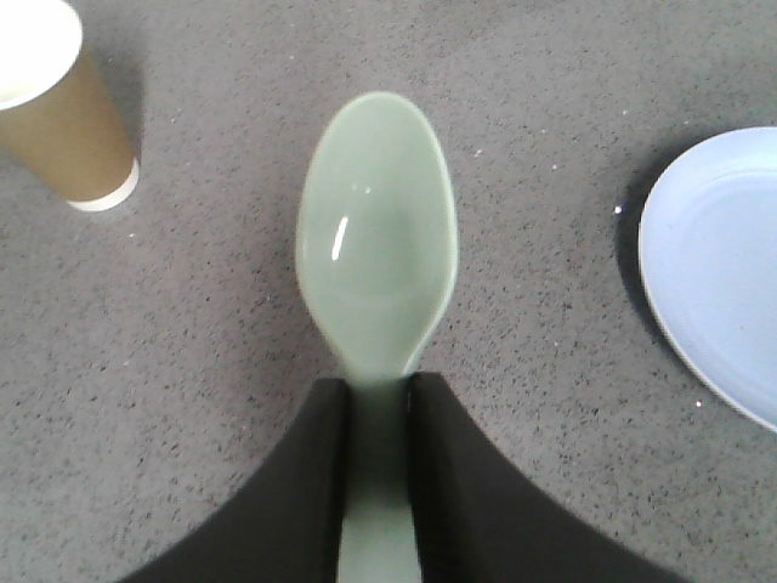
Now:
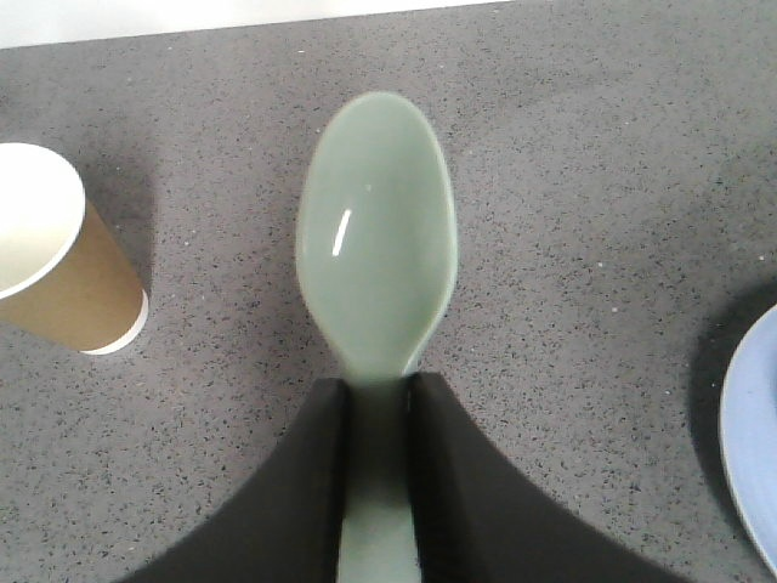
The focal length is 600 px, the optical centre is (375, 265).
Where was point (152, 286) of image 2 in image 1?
[141, 155]
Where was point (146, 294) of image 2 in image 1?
[136, 162]
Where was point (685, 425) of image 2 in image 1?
[612, 258]
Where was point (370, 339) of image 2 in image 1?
moved
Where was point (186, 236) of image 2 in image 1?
[172, 114]
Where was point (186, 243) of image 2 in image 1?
[172, 120]
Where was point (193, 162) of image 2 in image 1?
[178, 53]
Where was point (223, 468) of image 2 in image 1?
[207, 298]
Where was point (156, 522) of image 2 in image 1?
[146, 341]
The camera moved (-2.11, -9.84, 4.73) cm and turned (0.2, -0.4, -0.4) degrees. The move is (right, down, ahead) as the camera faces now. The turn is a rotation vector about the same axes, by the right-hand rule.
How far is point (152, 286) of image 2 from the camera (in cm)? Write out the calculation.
Match in image 1: (141, 155)
Lens distortion: small
Corrected for the turn = (141, 155) rotated by (-0.2, 0.4, 0.4) degrees = (147, 156)
Shift in y = 156 - 286 = -130 px
Pixels from centre = 156 - 265 = -109 px
Depth = (focal length * move down - pixels from centre * move ahead) / shift = (600 * (-9.84) - (-109) * 4.73) / (-130) = (-5904 - (-515.57)) / (-130) = -5388.43 / (-130) = 41.4 cm
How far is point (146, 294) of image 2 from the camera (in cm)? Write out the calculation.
Match in image 1: (136, 162)
Lens distortion: small
Corrected for the turn = (136, 162) rotated by (-0.2, 0.4, 0.4) degrees = (142, 163)
Shift in y = 163 - 294 = -131 px
Pixels from centre = 163 - 265 = -102 px
Depth = (focal length * move down - pixels from centre * move ahead) / shift = (600 * (-9.84) - (-102) * 4.73) / (-131) = (-5904 - (-482.46)) / (-131) = -5421.54 / (-131) = 41.4 cm
